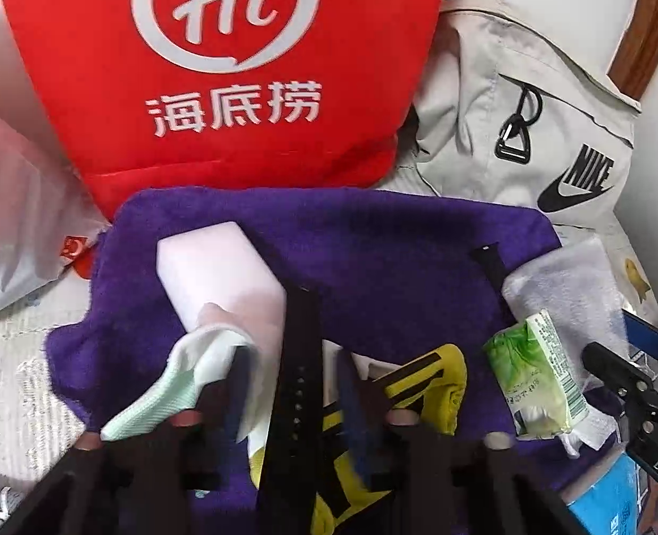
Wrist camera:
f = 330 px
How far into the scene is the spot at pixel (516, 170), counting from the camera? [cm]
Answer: 22.3 cm
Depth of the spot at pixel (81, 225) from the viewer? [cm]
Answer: 19.4 cm
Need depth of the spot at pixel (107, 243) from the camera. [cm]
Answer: 16.6 cm
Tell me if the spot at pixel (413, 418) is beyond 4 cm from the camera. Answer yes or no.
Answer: yes
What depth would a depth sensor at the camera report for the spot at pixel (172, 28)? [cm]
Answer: 10.9 cm
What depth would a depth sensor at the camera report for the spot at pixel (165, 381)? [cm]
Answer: 10.8 cm
